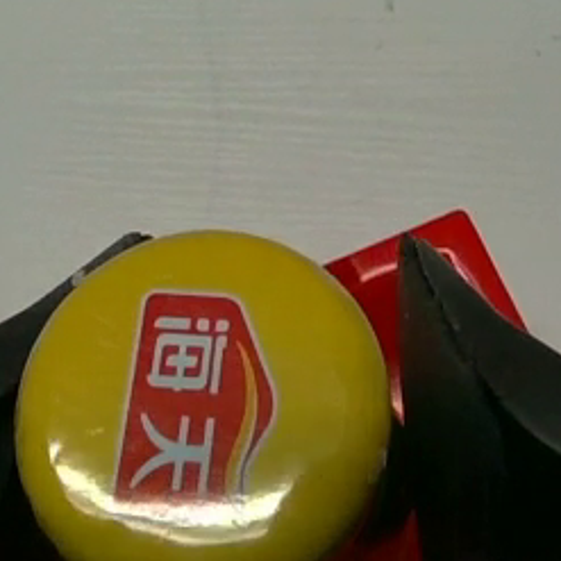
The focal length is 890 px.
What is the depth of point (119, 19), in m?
0.342
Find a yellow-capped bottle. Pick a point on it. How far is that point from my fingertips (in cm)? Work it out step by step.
Where the fingertips would meet: at (276, 260), depth ≈ 14.9 cm
Yellow-capped bottle: at (205, 414), depth ≈ 7.6 cm
Forward = object depth - fingertip depth = 7.6 - 14.9 = -7.3 cm
Right of the fingertips ≈ -0.3 cm
Down from the fingertips ≈ 0.5 cm
Straight-line distance = √(forward² + right² + down²) = √((-7.3)² + (-0.3)² + 0.5²) = 7.3 cm
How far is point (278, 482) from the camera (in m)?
0.074
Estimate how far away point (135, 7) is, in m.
0.343
